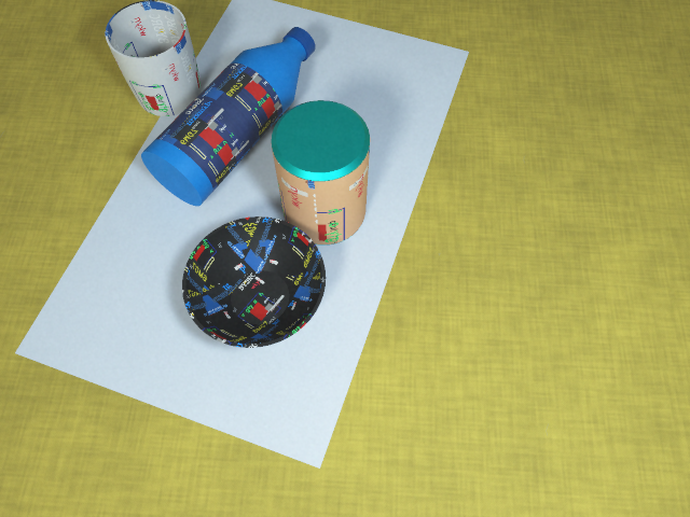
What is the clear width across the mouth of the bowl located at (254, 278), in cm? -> 10.6
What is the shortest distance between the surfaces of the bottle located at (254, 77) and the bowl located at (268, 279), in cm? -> 4.0
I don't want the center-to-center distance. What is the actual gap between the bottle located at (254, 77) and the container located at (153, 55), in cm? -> 2.5
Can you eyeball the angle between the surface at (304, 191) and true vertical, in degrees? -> 0
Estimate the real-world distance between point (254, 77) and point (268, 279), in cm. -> 18.0
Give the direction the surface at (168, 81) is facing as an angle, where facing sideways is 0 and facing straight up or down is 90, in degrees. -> 2
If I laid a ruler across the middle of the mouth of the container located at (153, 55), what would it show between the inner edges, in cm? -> 6.7
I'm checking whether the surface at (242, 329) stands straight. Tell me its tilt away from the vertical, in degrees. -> 42
